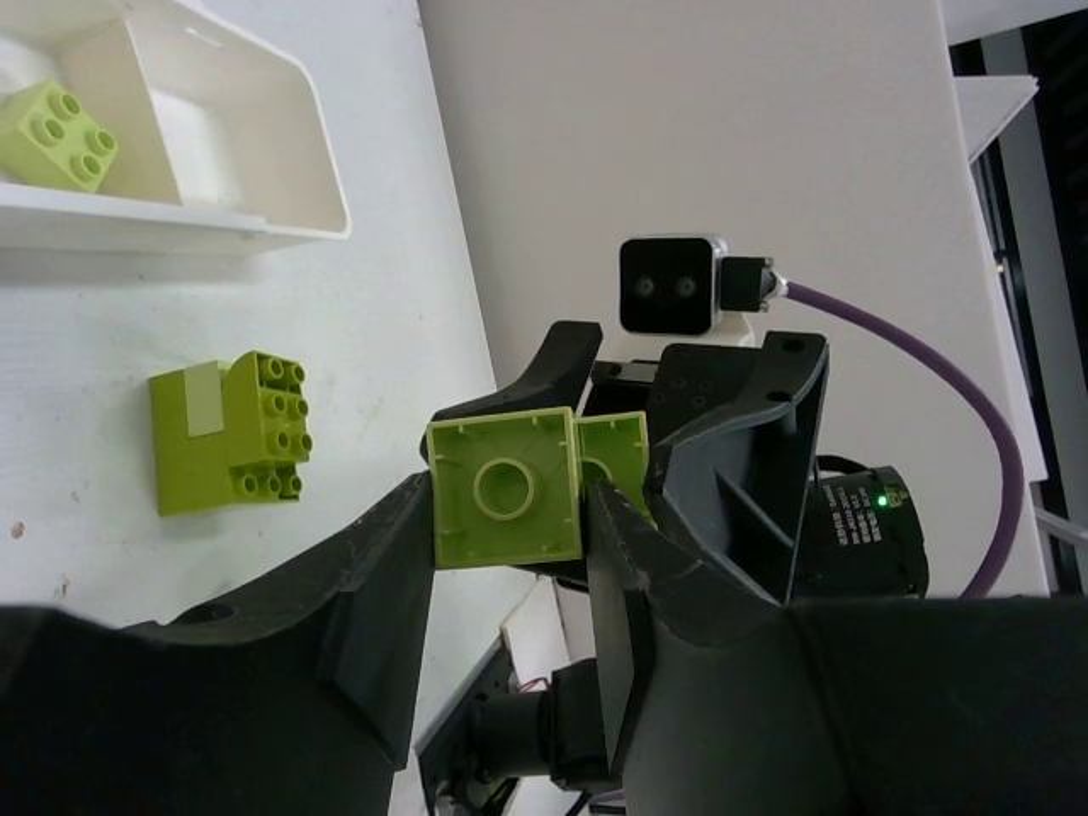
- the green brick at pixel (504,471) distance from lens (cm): 14.3
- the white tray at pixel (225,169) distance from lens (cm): 36.7
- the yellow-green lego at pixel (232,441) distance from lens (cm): 27.9
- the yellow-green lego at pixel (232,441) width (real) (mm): 63
